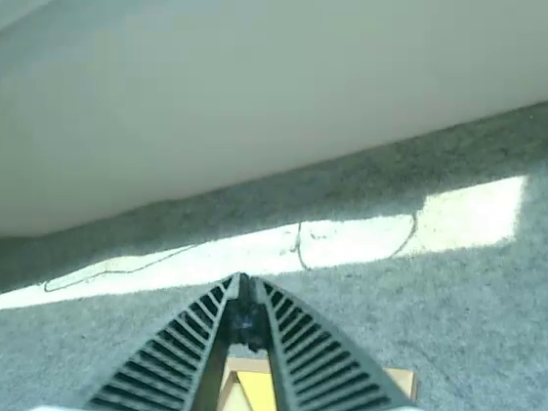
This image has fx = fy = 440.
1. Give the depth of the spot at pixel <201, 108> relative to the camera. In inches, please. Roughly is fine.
18 in or so.
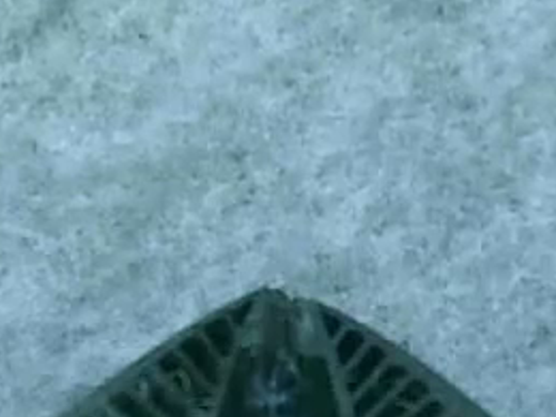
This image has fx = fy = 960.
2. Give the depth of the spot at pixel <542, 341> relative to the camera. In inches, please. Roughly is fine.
6 in or so.
